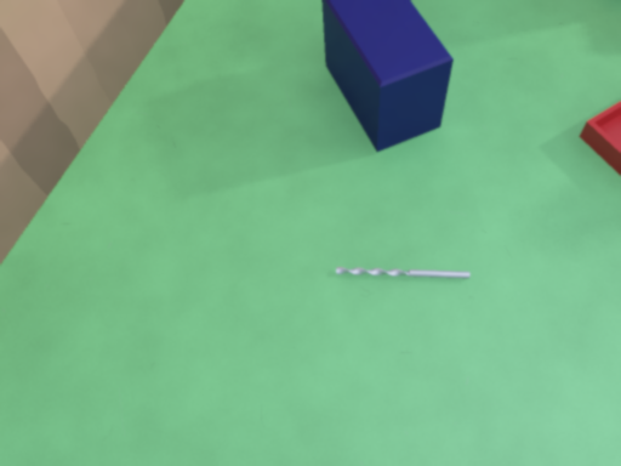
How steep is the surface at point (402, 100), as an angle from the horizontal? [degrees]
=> 90
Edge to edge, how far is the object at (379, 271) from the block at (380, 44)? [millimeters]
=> 65
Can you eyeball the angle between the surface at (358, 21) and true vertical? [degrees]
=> 90
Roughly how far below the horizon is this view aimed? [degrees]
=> 62
